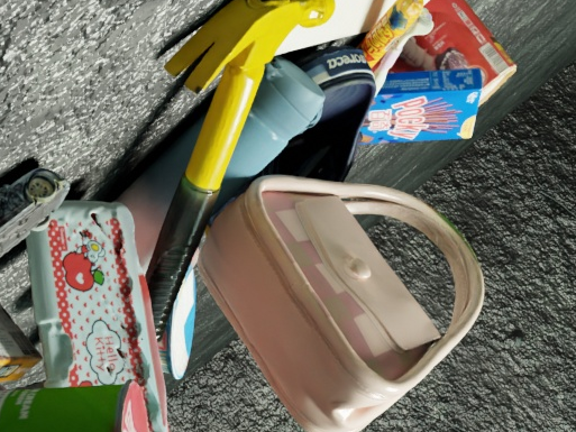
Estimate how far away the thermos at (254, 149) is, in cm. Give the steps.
Edge pixels: (135, 240), (321, 89)
True size across the line of sight ≈ 18.5 cm
Size in the image = √((321 − 135)² + (240 − 89)²) = 240 px
Focal length ≈ 1030 px
Distance = focal length × true size ÷ size in the image = 1030 × 18.5 ÷ 240 = 79.4 cm
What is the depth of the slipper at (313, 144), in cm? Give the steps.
Edge pixels: (357, 48), (219, 206)
True size across the line of sight ≈ 18.3 cm
Size in the image = √((357 − 219)² + (206 − 48)²) = 210 px
Distance = focal length × true size ÷ size in the image = 1030 × 18.3 ÷ 210 = 89.8 cm
